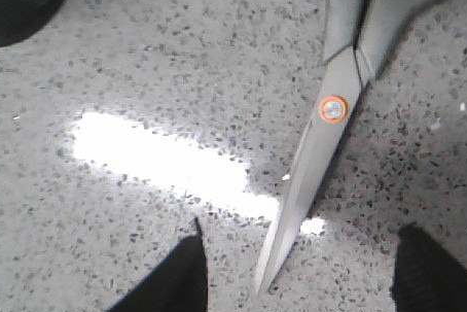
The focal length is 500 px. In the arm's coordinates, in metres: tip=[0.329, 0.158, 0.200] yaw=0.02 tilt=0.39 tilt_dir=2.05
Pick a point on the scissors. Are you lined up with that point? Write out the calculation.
Scissors: pixel (331, 102)
Spot straight below the gripper: (343, 206)
Offset right in the picture ≈ -0.002 m
Offset up in the picture ≈ 0.042 m
Picture right, in the arm's axes = (cos(yaw), sin(yaw)) = (cos(0.02), sin(0.02)) = (1.000, 0.020)
Picture up, in the arm's axes = (-sin(yaw), cos(yaw)) = (-0.020, 1.000)
Move = offset right × picture right + offset up × picture up = -0.002 × (1.000, 0.020) + 0.042 × (-0.020, 1.000) = (-0.003, 0.042) m
New position = tip + move = (0.329, 0.158) + (-0.003, 0.042) = (0.326, 0.200) m
Distance to move = √((-0.003)² + 0.042²) = 0.042 m
Lined up (within 0.02 m)? 0.042 ≥ 0.02, so no
